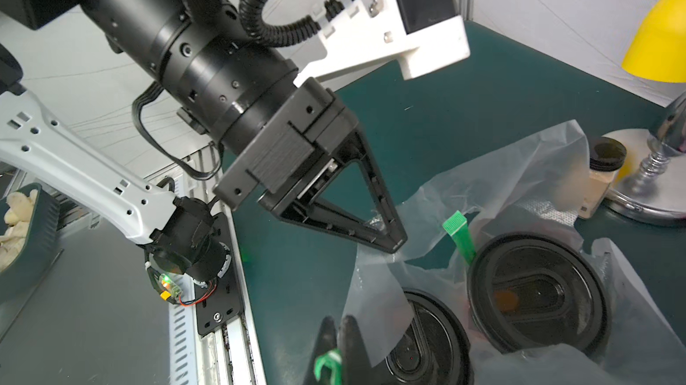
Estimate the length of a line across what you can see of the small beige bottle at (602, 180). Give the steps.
True size ≈ 8.5 cm
Opposite edges: (599, 205), (609, 137)
Size in pixels = sqrt((609 - 599)^2 + (205 - 137)^2) = 69 px
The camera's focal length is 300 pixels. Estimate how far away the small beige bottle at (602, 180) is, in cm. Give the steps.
Depth = focal length * true size / size in pixels = 300 * 8.5 / 69 = 37.0 cm
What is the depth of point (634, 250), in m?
0.372
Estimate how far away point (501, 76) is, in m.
0.630
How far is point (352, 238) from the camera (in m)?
0.179
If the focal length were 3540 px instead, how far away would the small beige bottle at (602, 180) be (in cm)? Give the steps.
Depth = focal length * true size / size in pixels = 3540 * 8.5 / 69 = 436.1 cm
